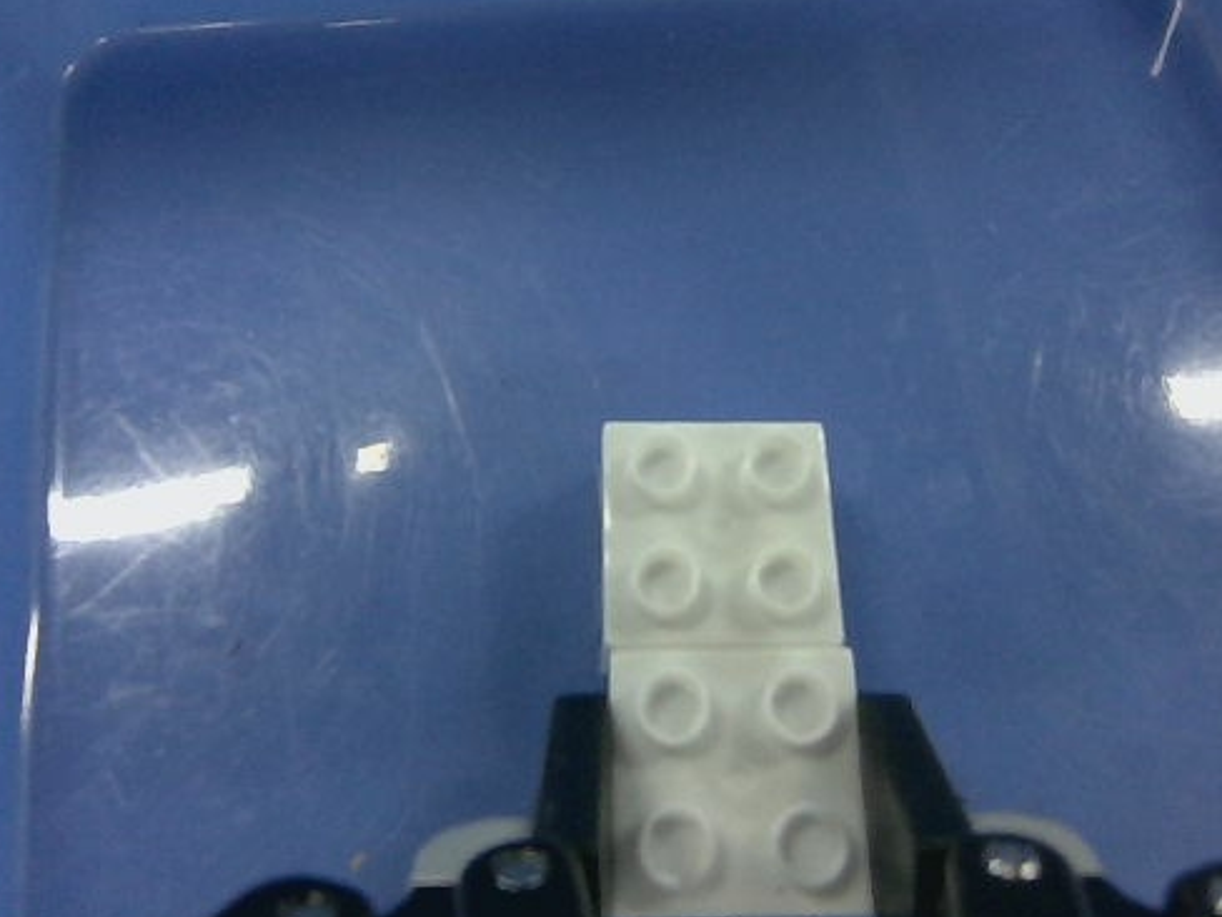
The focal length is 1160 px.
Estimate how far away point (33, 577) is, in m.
0.169
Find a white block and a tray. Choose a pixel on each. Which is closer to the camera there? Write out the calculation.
White block: at (717, 509), depth: about 16.2 cm
Tray: at (316, 159), depth: about 20.6 cm
Depths: 16.2 < 20.6
Answer: white block
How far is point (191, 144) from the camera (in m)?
0.205
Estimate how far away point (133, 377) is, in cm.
18.5
